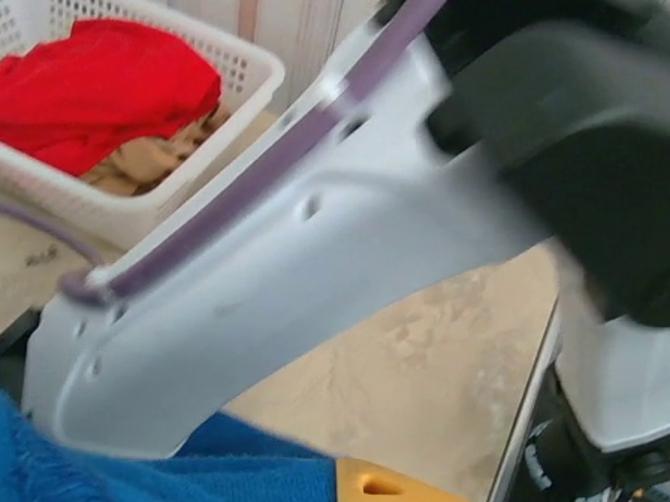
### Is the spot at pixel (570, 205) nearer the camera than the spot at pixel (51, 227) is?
yes

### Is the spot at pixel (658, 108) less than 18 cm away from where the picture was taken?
yes

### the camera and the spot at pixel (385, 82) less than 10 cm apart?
no

